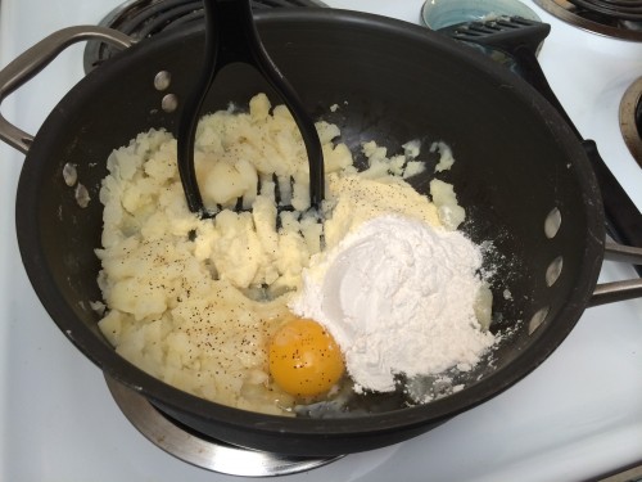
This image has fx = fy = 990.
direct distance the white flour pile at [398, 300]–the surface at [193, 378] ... 4.4 inches
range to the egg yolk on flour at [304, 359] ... 19.1 inches
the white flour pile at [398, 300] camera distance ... 20.1 inches
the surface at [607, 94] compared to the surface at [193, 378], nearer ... the surface at [193, 378]
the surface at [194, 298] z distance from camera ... 20.1 inches
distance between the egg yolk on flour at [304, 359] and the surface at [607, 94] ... 11.0 inches
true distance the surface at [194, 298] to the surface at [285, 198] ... 3.8 inches
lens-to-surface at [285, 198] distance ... 22.7 inches
